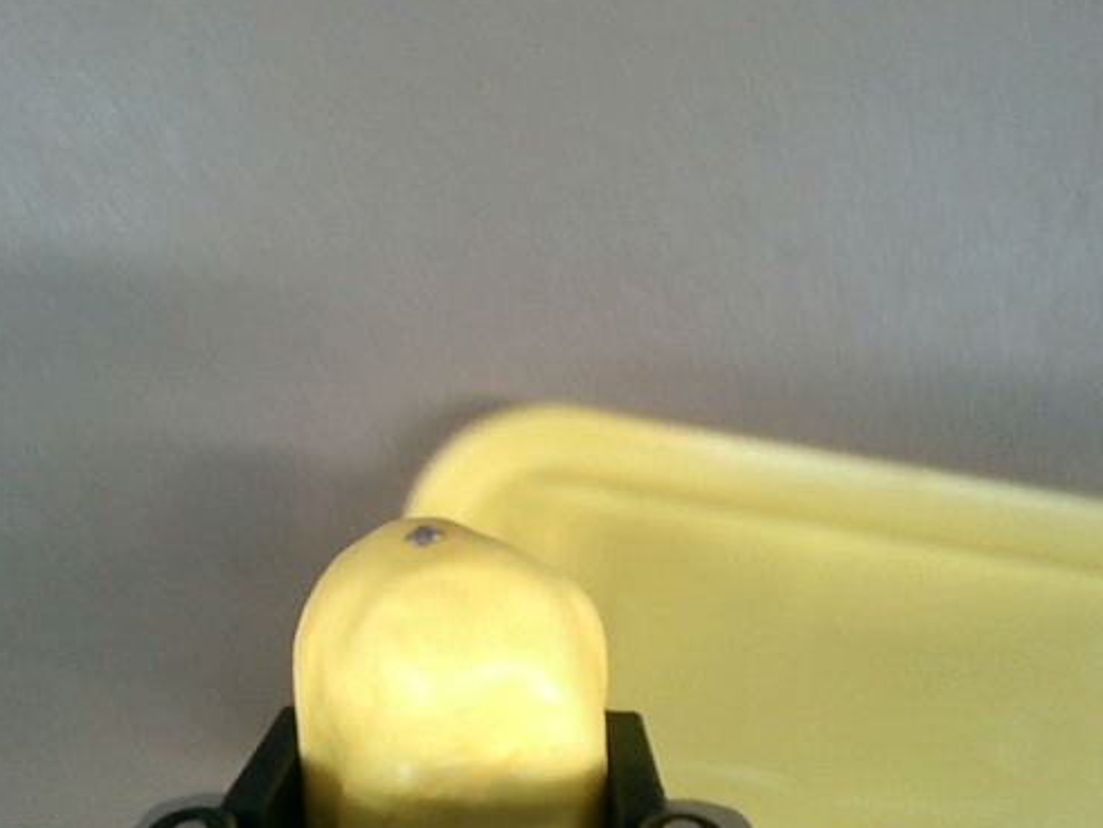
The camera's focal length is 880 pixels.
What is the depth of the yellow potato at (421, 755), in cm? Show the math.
Real size ≈ 4.8 cm
Edge pixels: (300, 755), (604, 755)
Size in the image = 604 - 300 = 304 px
Depth = focal length × real size / size in the image = 880 × 4.8 / 304 = 13.9 cm
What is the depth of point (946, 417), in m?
0.201
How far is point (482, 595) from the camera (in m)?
0.134
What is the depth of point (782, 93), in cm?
18.6
